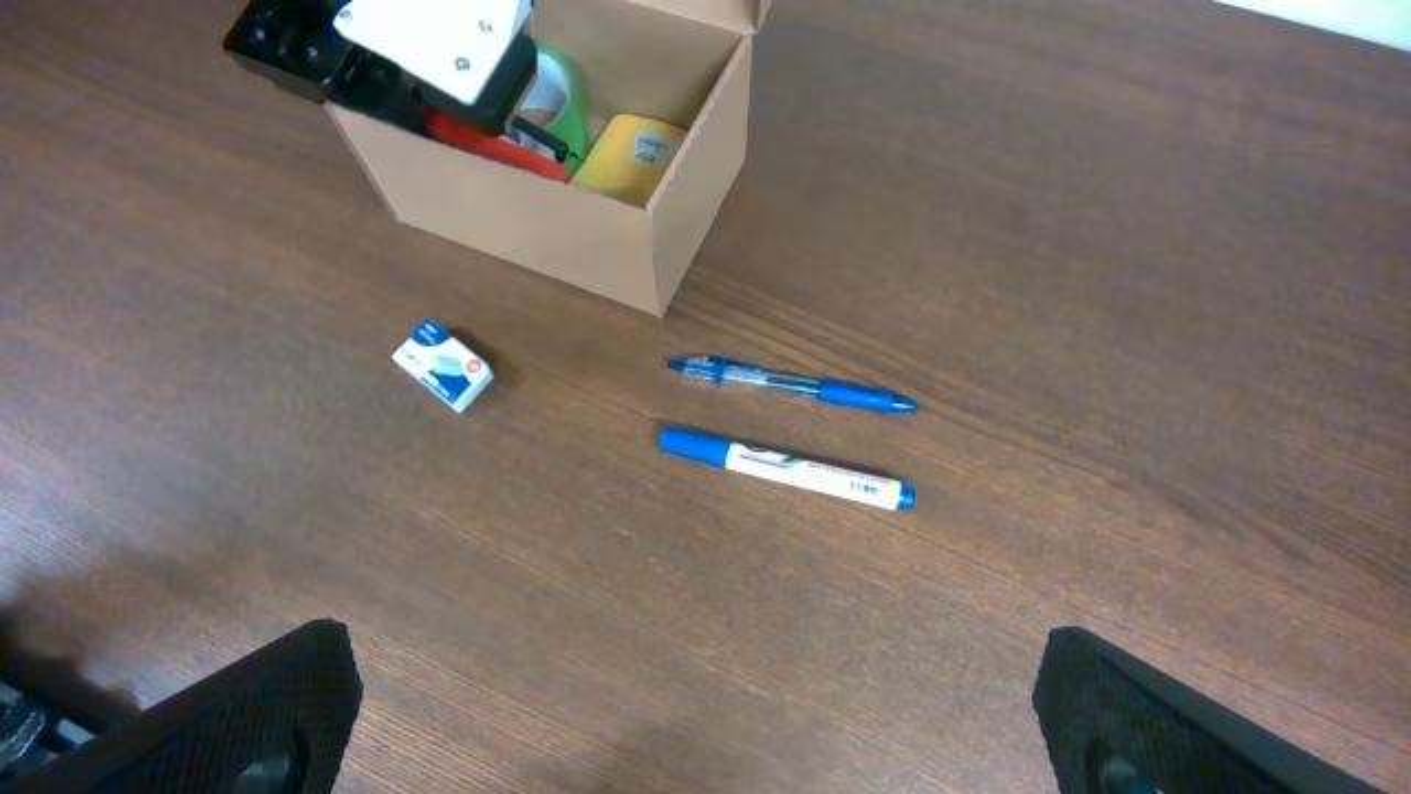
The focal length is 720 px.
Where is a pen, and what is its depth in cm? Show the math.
Pixel: (869, 488)
Endpoints: (661, 439), (914, 500)
Apparent size = √((914 − 661)² + (500 − 439)²) = 260 px
Physical size ≈ 13.8 cm
Distance from the camera = focal length × physical size ÷ apparent size = 720 × 13.8 ÷ 260 = 38.2 cm
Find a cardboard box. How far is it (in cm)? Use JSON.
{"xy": [658, 51], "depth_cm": 43.1}
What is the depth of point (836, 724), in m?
0.344
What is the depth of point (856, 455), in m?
0.400
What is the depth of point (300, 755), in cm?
8.3
